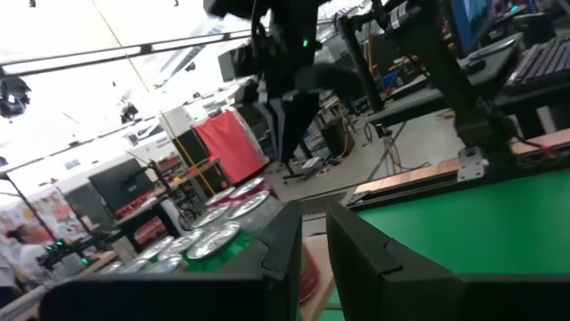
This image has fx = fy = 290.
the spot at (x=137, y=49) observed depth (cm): 284
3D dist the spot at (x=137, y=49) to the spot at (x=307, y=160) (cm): 298
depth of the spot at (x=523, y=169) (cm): 57
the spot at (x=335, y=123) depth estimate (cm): 463
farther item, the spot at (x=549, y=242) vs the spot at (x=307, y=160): spot at (x=307, y=160)
